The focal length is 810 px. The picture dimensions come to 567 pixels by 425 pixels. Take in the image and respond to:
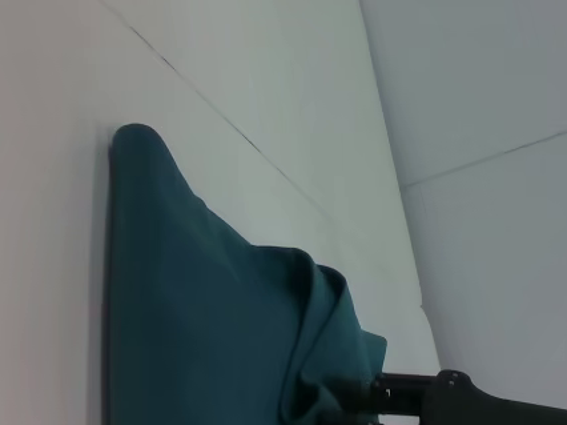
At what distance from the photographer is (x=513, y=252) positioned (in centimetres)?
99.1

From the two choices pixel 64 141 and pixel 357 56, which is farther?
pixel 357 56

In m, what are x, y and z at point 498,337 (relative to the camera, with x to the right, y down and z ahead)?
(0.258, 0.151, 0.968)

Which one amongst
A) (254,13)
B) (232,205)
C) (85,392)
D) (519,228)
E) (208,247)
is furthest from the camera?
(519,228)

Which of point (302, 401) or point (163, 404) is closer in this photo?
point (163, 404)

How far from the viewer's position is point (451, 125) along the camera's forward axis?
3.542 feet

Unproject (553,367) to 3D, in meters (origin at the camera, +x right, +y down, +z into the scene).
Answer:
(0.311, 0.179, 0.929)

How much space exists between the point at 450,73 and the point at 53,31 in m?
0.779

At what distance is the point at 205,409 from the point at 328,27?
0.670 meters

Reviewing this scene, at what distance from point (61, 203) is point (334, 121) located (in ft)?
1.744

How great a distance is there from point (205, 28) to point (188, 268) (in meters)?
0.248

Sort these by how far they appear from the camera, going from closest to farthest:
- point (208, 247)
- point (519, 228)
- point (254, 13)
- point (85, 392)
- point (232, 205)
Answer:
point (85, 392) < point (208, 247) < point (232, 205) < point (254, 13) < point (519, 228)

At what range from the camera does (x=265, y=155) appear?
0.636 metres

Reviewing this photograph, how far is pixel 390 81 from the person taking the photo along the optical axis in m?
1.142

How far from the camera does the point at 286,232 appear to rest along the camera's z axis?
24.51 inches

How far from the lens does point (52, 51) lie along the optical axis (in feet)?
1.320

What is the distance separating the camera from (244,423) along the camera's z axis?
42.0cm

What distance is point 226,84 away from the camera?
605 millimetres

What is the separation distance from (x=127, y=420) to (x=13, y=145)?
12.6cm

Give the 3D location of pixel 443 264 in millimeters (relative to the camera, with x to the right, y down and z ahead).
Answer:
(205, 67, 1027)

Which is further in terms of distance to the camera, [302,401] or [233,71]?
[233,71]

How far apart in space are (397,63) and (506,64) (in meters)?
0.157

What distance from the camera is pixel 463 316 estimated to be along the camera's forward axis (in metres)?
0.995
